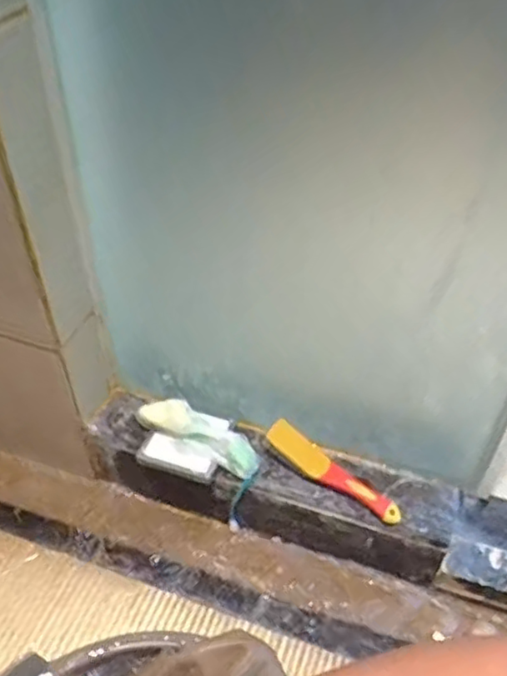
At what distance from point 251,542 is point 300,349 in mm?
248

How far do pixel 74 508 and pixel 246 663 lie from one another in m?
0.381

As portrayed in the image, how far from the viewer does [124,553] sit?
731 millimetres

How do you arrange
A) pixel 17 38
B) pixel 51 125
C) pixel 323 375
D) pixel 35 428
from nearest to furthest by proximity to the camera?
pixel 17 38
pixel 51 125
pixel 323 375
pixel 35 428

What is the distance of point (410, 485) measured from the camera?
0.672 m

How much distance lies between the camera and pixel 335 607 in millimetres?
680

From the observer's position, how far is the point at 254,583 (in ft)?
2.321

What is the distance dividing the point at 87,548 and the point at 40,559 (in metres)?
0.052

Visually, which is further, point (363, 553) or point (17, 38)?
point (363, 553)

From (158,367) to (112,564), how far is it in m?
0.231

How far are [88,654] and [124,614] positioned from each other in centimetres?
20.0

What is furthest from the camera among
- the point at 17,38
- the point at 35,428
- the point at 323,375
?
the point at 35,428

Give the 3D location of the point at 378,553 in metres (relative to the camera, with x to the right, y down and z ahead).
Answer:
(0.141, 0.243, 0.700)

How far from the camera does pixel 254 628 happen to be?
662 mm

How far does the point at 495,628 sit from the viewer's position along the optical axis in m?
0.659

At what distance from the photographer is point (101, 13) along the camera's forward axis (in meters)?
0.516

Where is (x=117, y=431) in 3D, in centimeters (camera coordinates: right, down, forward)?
(-15.4, 10.6, 72.2)

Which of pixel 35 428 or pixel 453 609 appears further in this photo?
pixel 35 428

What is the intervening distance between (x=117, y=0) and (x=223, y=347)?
0.331 meters

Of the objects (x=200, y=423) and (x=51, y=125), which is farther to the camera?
(x=200, y=423)

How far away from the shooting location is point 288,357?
0.660m

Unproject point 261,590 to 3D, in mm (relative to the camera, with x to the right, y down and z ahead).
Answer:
(9, 283, 701)

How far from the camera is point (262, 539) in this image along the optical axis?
733mm
